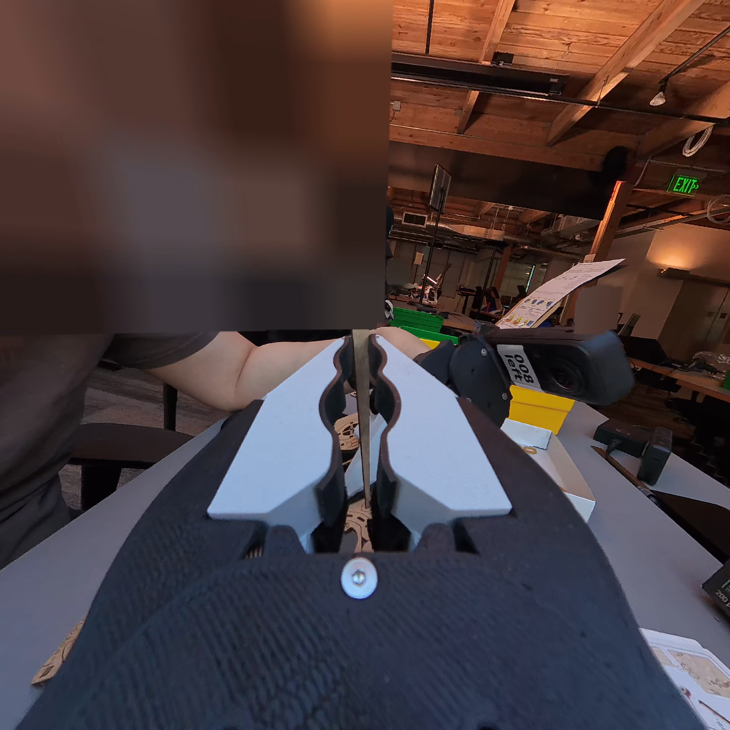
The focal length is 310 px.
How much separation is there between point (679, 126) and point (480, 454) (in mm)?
5776

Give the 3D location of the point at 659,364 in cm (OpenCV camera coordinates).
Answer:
(190.0, -0.4, 197.6)

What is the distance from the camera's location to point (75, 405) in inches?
11.41

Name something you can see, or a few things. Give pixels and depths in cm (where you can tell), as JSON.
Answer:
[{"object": "instruction sheet", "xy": [695, 679], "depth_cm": 19.4}, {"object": "white box", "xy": [553, 466]}, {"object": "disc", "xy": [345, 432]}, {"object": "yellow bin", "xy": [541, 407], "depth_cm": 53.5}]

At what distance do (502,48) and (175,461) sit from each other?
15.423ft

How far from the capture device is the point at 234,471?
0.238 feet

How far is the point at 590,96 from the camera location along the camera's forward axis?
3.366 meters

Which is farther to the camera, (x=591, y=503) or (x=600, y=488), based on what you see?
(x=600, y=488)

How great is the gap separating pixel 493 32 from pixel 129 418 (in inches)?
162.42

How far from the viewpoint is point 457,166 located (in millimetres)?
4528

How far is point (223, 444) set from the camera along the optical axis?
0.080m

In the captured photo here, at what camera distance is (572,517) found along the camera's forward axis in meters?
0.063

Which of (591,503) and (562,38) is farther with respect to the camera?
(562,38)

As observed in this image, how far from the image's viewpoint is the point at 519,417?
0.545m

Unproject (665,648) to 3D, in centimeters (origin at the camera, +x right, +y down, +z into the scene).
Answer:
(20.9, 19.7, 21.3)

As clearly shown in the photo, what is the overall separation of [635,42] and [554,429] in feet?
13.783

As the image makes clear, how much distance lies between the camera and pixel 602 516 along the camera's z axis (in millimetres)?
350

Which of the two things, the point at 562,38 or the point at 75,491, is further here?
the point at 562,38
